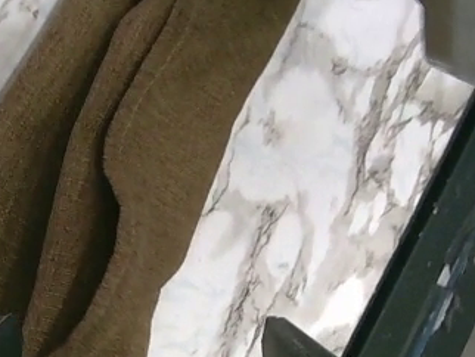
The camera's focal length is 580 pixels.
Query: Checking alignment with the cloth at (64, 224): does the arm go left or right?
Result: left
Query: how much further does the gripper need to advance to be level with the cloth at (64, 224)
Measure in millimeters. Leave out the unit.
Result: 43
